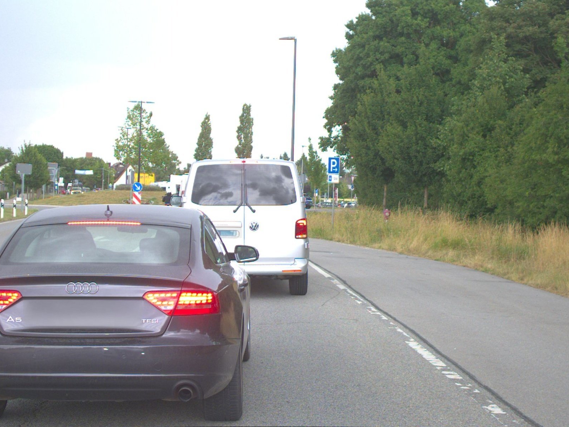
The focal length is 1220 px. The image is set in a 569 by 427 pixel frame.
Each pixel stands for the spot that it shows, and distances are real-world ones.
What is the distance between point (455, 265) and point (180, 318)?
21358 millimetres

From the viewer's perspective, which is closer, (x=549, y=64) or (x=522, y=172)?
(x=522, y=172)

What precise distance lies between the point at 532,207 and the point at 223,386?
2727 centimetres

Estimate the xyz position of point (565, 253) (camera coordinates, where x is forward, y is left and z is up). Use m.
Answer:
(23.04, -5.29, -0.75)

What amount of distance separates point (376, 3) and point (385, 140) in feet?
61.0

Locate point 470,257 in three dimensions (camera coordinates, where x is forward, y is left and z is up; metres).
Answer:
(30.24, -4.60, -1.09)

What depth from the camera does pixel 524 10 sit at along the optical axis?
167 feet

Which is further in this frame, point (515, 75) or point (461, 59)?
point (461, 59)

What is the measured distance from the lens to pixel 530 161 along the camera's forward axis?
36.6 m

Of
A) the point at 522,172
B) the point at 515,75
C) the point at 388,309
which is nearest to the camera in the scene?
the point at 388,309

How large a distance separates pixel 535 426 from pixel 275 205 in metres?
9.03

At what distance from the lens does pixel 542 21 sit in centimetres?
5019

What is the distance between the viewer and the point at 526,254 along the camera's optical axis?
27534 mm

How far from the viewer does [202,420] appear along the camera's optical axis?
7915mm

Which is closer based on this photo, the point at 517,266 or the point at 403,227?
the point at 517,266

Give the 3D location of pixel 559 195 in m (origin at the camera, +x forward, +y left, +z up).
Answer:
(31.66, -7.13, 0.45)

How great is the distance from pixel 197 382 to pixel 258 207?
985 cm

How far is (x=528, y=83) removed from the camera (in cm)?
4455

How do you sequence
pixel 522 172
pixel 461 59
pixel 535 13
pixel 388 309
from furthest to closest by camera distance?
pixel 461 59, pixel 535 13, pixel 522 172, pixel 388 309

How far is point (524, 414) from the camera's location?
28.1 feet

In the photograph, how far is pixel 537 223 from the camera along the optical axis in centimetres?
3426

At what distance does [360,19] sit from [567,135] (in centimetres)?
4925

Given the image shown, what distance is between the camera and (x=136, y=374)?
6934 mm
